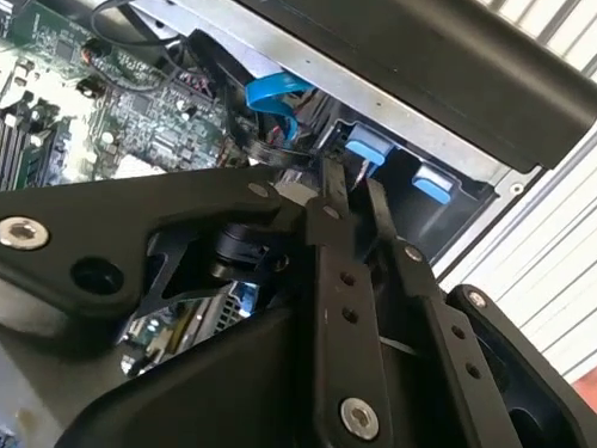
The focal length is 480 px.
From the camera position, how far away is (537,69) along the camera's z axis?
5.91 inches

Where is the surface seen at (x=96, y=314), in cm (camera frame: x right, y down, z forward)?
(-2.8, 1.2, 6.7)

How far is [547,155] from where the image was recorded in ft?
0.53

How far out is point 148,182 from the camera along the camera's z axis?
9.8 cm

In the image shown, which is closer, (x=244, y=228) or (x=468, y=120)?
(x=244, y=228)

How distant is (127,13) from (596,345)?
47.9cm

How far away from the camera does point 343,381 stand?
70 millimetres

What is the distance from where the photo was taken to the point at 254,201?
0.11 metres

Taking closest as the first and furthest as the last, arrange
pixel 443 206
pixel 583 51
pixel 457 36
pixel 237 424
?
1. pixel 237 424
2. pixel 457 36
3. pixel 443 206
4. pixel 583 51

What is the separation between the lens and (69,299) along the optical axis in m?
0.07

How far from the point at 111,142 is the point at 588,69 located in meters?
0.34

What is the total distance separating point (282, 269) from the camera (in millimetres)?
112

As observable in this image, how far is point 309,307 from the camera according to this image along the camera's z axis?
8.6cm

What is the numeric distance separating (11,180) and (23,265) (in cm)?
36.4

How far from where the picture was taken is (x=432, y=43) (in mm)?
147

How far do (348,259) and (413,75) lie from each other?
82mm

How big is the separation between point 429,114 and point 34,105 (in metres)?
0.31

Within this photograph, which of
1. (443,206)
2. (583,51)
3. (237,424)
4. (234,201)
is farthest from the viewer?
(583,51)

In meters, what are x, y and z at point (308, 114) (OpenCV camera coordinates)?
(0.005, -0.053, 0.225)

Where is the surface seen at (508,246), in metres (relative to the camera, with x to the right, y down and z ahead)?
(0.172, 0.019, 0.378)

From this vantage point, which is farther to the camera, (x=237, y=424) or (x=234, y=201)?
(x=234, y=201)

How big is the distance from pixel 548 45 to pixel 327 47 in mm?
207

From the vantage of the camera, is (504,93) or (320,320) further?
(504,93)
